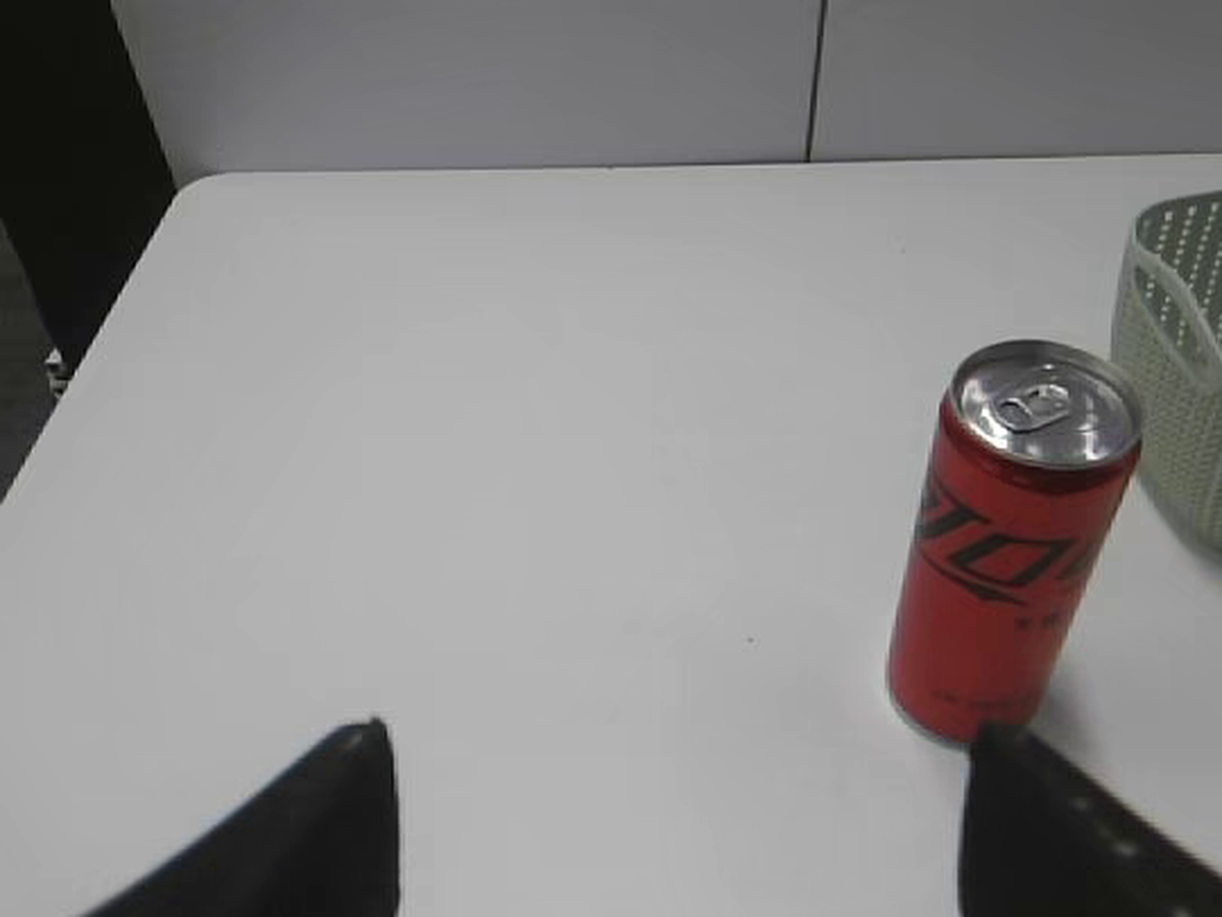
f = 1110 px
What's the actual width across the cola at (1010,551), in inches? Number only.
2.2

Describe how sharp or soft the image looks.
The image looks somewhat soft and grainy, with the gripper fingers at the bottom blurred.

How far away from the viewer does the cola at (1010,551) sit, in inches? Number only.
13.0

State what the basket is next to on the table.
The basket is next to a red drink can.

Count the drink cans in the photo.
There is one drink can.

